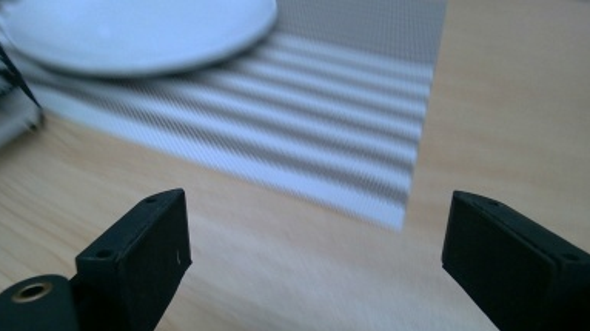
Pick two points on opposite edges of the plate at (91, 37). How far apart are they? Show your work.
Physical size ≈ 17.0 cm
Edge pixels: (8, 38), (261, 38)
Size in pixels = 261 − 8 = 253 px
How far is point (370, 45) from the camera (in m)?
0.27
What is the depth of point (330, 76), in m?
0.24
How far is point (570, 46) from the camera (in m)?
0.28
